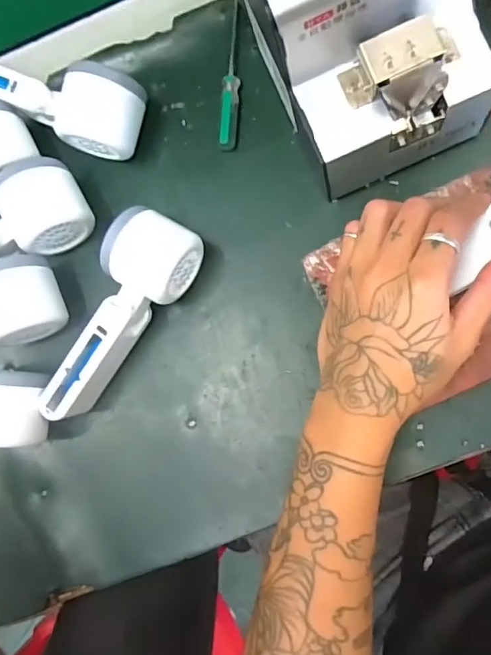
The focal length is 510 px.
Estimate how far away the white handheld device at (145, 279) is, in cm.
38.3
